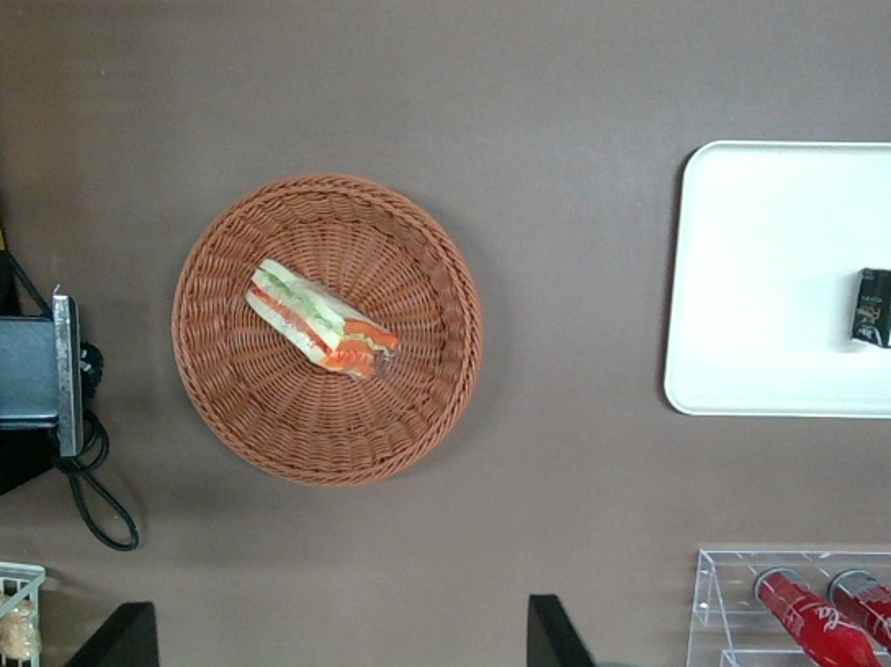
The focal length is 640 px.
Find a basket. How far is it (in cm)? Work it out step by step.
Position in the image: (231, 404)
Edge pixels: (172, 330), (483, 330)
Apparent size = 483 - 172 = 311 px
Physical size ≈ 29.6 cm
Distance from the camera = focal length · physical size / apparent size = 640 · 29.6 / 311 = 60.9 cm
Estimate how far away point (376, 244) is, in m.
0.616
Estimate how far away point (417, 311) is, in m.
0.629
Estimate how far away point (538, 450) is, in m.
0.671
